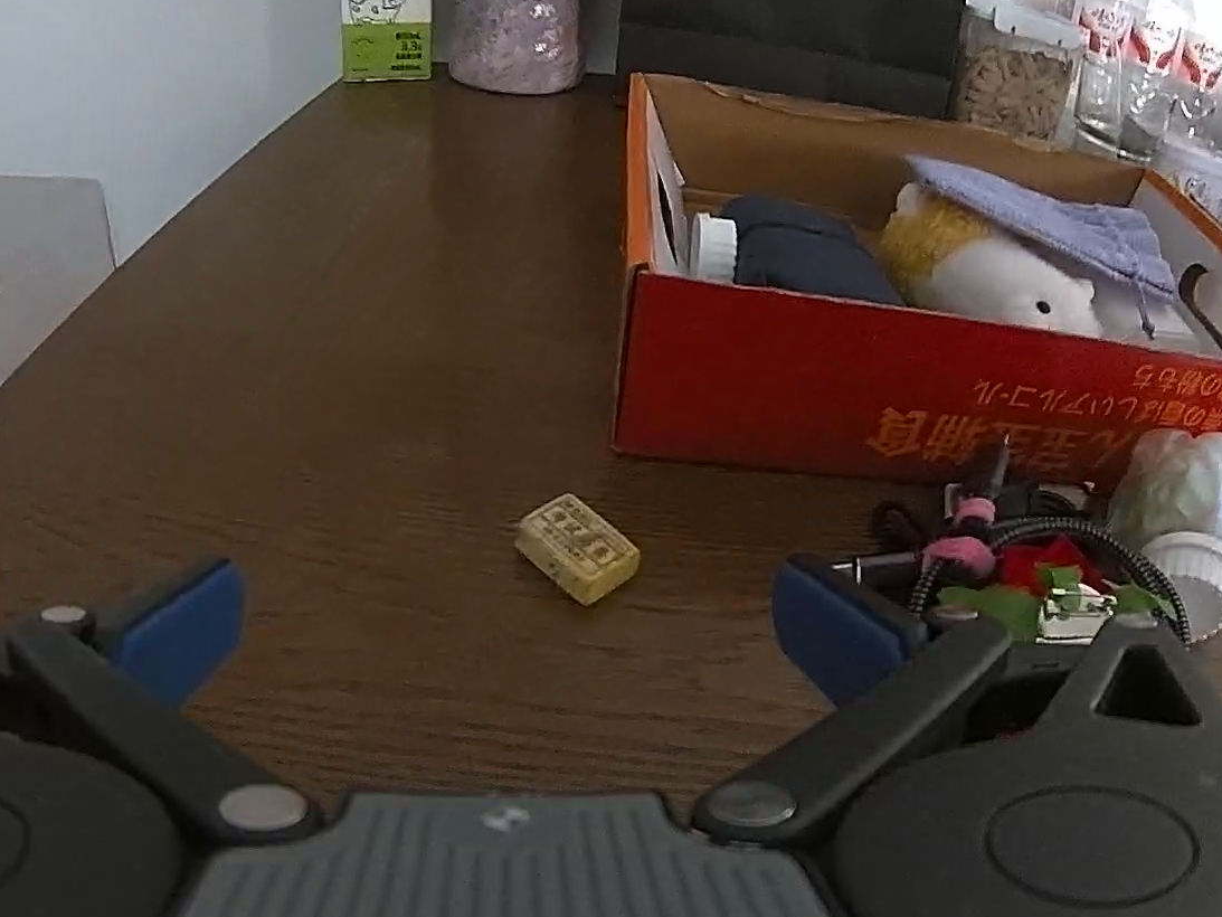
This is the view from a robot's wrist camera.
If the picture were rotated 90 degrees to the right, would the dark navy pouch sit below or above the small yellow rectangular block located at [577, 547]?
below

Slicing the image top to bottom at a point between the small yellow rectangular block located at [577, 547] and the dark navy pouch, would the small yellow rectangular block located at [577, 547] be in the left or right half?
left

